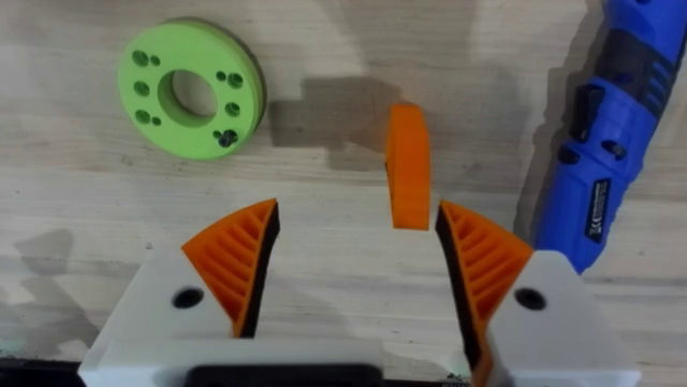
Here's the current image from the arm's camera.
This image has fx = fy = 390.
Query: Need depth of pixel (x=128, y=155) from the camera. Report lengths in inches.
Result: 11.6
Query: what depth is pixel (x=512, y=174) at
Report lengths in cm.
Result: 29.6
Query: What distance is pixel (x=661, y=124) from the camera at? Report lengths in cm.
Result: 27.2
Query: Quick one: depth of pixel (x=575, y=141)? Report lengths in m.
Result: 0.251
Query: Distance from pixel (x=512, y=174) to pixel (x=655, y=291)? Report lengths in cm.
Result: 19.4
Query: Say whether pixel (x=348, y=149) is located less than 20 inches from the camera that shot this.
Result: yes
